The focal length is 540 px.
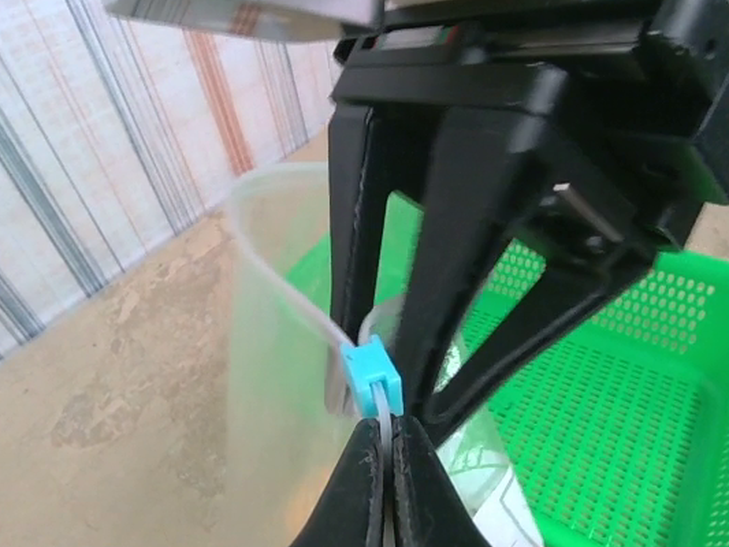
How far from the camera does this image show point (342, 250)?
0.132 metres

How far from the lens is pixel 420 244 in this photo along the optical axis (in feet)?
0.369

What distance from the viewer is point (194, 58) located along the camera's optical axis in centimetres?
68.0

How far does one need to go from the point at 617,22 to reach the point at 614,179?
3.4 centimetres

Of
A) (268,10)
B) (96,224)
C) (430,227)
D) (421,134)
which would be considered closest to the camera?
(268,10)

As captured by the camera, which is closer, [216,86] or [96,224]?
[96,224]

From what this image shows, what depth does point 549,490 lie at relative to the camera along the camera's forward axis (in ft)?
1.260

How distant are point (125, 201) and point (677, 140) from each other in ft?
2.215

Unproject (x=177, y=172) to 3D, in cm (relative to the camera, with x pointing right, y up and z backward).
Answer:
(-24.9, 13.4, -71.0)

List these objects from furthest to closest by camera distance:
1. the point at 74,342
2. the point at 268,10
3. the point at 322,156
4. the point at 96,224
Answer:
the point at 322,156 > the point at 96,224 > the point at 74,342 > the point at 268,10

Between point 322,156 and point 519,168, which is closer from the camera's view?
point 519,168

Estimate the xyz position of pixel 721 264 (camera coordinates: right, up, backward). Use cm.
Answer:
(27.3, 0.7, -39.6)

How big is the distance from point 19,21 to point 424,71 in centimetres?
57.0

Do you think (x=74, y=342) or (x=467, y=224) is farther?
(x=74, y=342)

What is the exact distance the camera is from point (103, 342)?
1.874ft

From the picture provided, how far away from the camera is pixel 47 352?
0.573 meters

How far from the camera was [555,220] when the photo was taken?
0.418 feet

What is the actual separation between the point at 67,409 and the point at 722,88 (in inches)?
22.26

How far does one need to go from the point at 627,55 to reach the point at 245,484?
0.417 metres

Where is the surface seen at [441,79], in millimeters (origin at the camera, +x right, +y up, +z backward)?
(16, 41, -112)

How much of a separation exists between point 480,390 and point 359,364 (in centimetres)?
4.8

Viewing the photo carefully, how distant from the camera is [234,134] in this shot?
2.515 ft

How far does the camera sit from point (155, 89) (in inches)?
25.63
